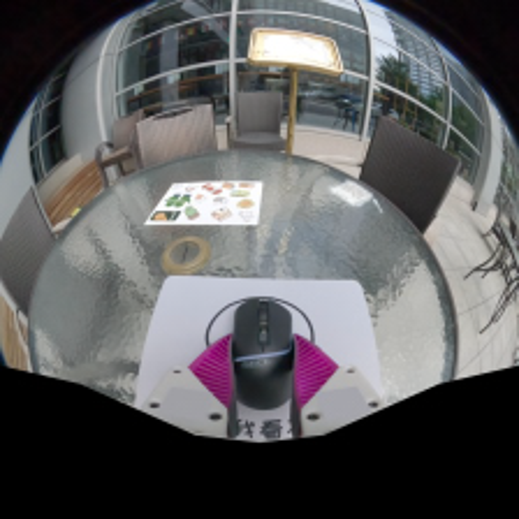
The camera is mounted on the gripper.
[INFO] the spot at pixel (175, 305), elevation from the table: 0cm
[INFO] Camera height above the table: 21cm
